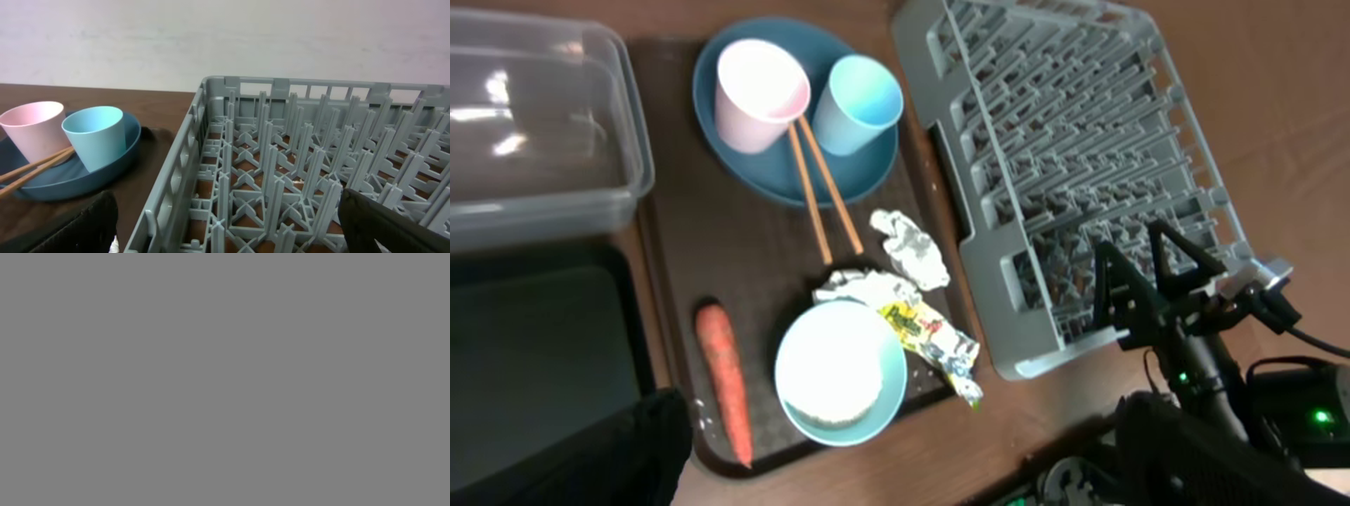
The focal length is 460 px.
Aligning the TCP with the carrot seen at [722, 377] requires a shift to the left.
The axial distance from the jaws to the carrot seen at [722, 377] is 210 mm.
